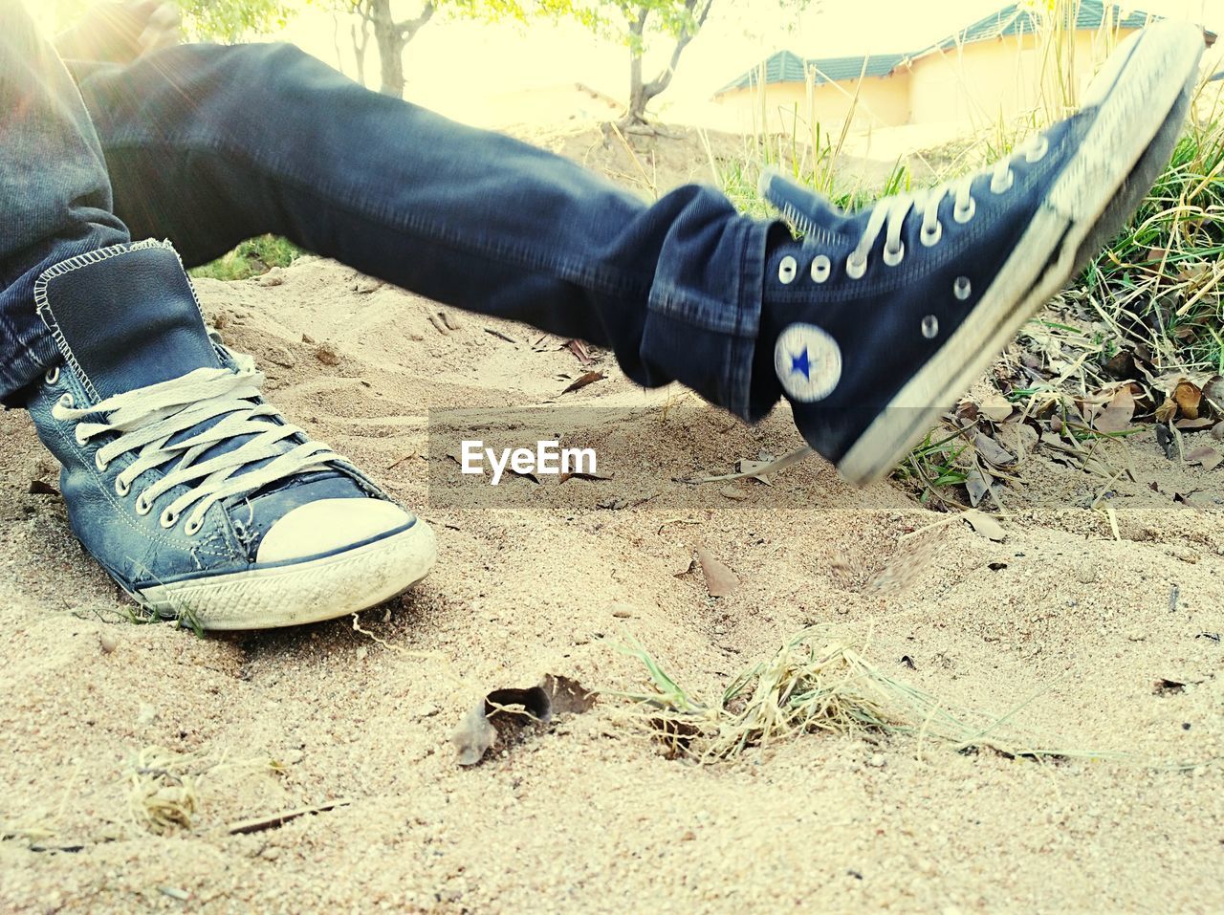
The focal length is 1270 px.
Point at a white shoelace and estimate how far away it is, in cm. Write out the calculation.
Location: (182, 415)
Opposite edges: (52, 412), (340, 459)
Size in pixels = sqrt((340 - 52)**2 + (459 - 412)**2) = 292 px
Physical size ~ 16.0 cm
Distance from the camera = focal length * physical size / size in pixels = 1270 * 16.0 / 292 = 69.6 cm
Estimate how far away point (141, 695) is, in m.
0.59
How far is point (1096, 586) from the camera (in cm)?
70.9
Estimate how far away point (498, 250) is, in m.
0.66
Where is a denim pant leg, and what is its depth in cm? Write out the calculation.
Location: (432, 211)
Opposite edges: (84, 95), (755, 319)
Size in pixels = sqrt((755 - 84)**2 + (319 - 95)**2) = 707 px
Physical size ~ 37.9 cm
Distance from the camera = focal length * physical size / size in pixels = 1270 * 37.9 / 707 = 68.1 cm
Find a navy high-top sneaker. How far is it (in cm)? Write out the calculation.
Location: (957, 261)
Opposite edges: (792, 401), (1203, 44)
Size in pixels = sqrt((1203 - 792)**2 + (401 - 44)**2) = 544 px
Physical size ~ 25.4 cm
Distance from the camera = focal length * physical size / size in pixels = 1270 * 25.4 / 544 = 59.3 cm
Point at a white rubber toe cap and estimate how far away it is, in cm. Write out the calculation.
Location: (328, 528)
Opposite edges: (260, 546), (403, 509)
Size in pixels = sqrt((403 - 260)**2 + (546 - 509)**2) = 148 px
Physical size ~ 7.6 cm
Distance from the camera = focal length * physical size / size in pixels = 1270 * 7.6 / 148 = 65.2 cm
